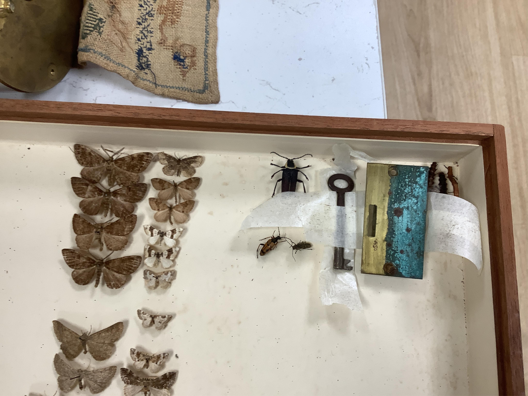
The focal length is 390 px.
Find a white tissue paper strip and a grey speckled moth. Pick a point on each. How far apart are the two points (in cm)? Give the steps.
White tissue paper strip: pixel (453, 227), depth ≈ 21.2 cm
Grey speckled moth: pixel (88, 341), depth ≈ 21.9 cm
Difference across the image ≈ 21.2 cm
Depth difference = 21.9 - 21.2 = 0.7 cm
Distance = √(difference across the image² + depth difference²) = √(21.2² + 0.7²) = 21.2 cm
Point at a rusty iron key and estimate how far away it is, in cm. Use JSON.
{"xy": [340, 202], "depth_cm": 22.6}
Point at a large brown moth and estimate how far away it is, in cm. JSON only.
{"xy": [111, 165], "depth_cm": 23.2}
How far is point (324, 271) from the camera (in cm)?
22.7
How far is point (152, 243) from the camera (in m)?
0.23
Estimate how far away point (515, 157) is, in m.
0.28
